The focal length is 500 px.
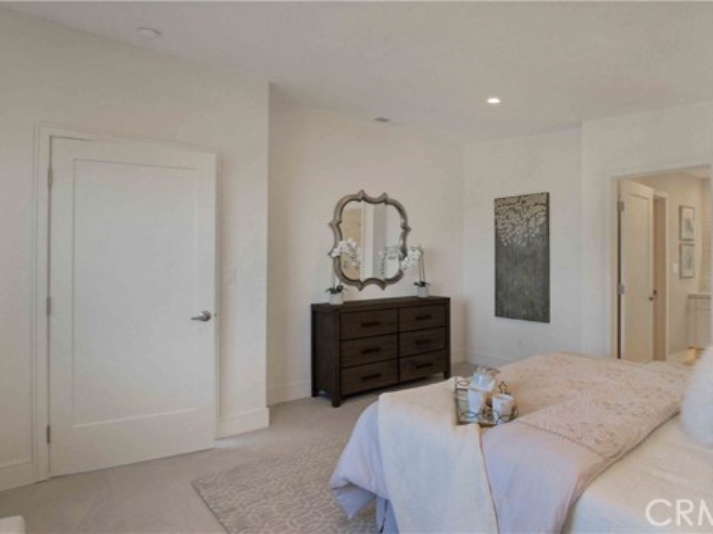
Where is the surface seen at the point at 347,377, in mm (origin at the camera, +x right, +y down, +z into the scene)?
(-67, 935, 4243)

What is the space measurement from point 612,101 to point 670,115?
21.0 inches

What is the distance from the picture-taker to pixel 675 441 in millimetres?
1719

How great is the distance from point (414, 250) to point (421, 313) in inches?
26.1

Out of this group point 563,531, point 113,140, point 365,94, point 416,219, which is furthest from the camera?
point 416,219

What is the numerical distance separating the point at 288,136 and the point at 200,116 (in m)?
1.03

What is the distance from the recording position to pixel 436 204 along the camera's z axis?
17.9 ft

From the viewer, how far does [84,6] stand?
8.88 feet

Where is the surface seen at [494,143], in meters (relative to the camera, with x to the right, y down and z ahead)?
(1.55, -1.38, 5.42)

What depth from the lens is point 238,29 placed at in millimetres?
2838

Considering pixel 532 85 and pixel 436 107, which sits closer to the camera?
pixel 532 85

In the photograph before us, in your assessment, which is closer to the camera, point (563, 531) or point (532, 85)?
point (563, 531)

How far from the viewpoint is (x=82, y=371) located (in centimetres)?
302

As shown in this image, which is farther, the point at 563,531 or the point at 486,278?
the point at 486,278

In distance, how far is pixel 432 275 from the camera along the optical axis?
544 cm

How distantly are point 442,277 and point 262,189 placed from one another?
8.38 ft

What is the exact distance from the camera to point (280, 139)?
4308 millimetres

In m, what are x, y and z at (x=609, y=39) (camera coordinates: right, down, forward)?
(1.45, -1.30, 2.72)

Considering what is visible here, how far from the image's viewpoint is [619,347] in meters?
4.32

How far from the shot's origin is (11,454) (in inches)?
112

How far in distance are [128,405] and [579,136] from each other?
4418mm

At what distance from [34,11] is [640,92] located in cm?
392

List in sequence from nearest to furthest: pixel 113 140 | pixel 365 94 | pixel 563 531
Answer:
pixel 563 531, pixel 113 140, pixel 365 94
